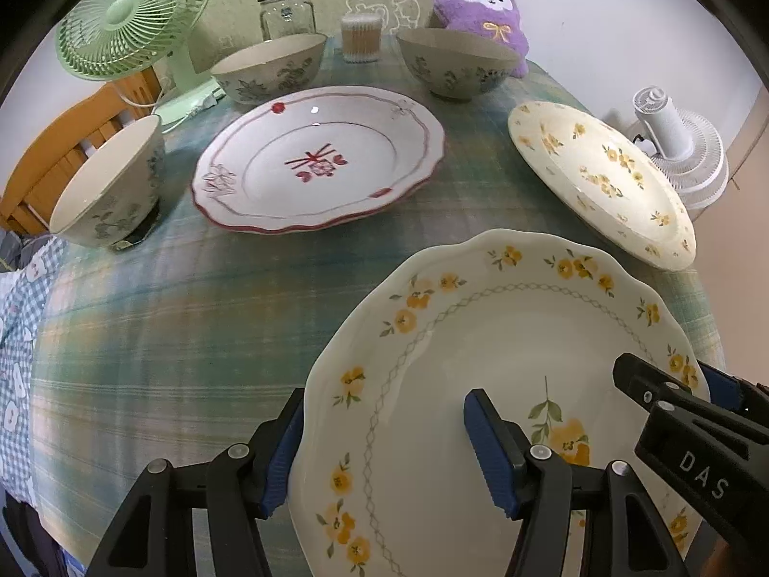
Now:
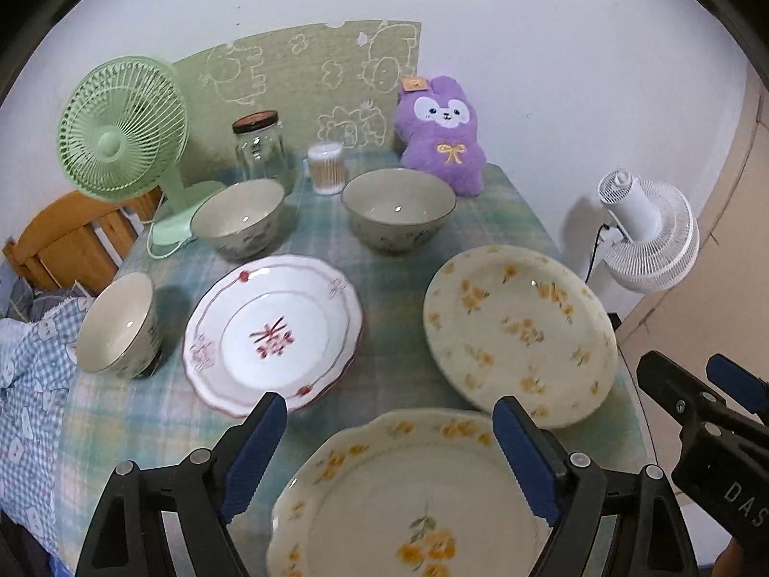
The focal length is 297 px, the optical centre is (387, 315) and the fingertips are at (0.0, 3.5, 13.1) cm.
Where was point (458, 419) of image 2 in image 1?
[575, 253]
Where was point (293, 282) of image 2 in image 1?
[342, 112]
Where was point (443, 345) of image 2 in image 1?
[542, 164]
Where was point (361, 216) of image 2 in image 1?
[423, 46]
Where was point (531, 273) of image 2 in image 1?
[598, 136]
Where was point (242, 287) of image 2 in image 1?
[275, 119]
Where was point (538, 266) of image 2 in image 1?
[603, 132]
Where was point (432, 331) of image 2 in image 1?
[526, 150]
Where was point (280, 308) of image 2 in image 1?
[325, 137]
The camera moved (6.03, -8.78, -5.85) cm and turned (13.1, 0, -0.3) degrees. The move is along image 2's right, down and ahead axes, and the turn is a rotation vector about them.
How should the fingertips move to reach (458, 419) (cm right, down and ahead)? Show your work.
Same point in image 1: (575, 253)
Lens distortion: too large to triangulate
Estimated depth: about 20.1 cm
Right of the camera: about 5.1 cm
Down from the camera: about 7.5 cm
Offset = (right, down, depth) - fingertips = (5.1, 7.5, 20.1) - (0.0, 3.5, 13.1) = (5.1, 4.0, 7.0) cm
Would closing now pinch that exact spot? no
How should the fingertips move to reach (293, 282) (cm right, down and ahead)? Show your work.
Same point in image 1: (342, 112)
Lens distortion: too large to triangulate
Estimated depth: about 30.1 cm
Right of the camera: about -9.9 cm
Down from the camera: about -3.4 cm
Offset = (right, down, depth) - fingertips = (-9.9, -3.4, 30.1) - (0.0, 3.5, 13.1) = (-9.9, -6.9, 17.0) cm
Would closing now pinch that exact spot? no
